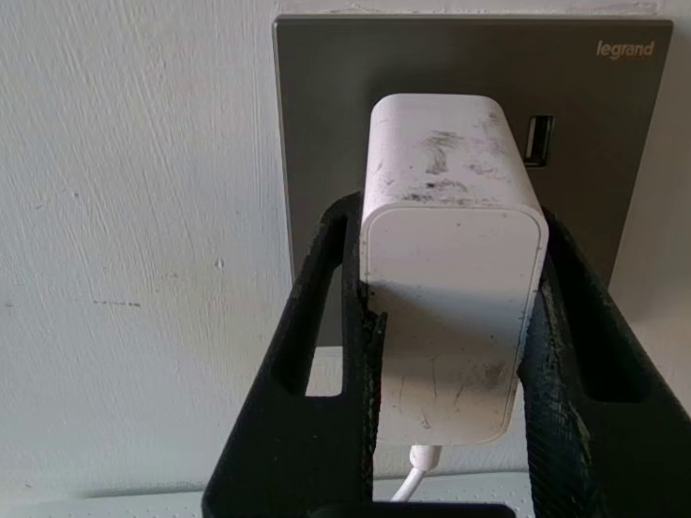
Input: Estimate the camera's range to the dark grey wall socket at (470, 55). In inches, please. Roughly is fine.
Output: 5 inches.
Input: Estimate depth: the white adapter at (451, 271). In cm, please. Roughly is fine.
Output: 10 centimeters.
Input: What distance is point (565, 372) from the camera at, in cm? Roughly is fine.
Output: 8 centimeters.
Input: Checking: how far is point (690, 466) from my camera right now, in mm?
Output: 68 millimeters.
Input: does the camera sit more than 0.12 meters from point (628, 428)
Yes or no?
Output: No.
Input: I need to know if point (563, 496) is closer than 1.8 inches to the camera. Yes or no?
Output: No.
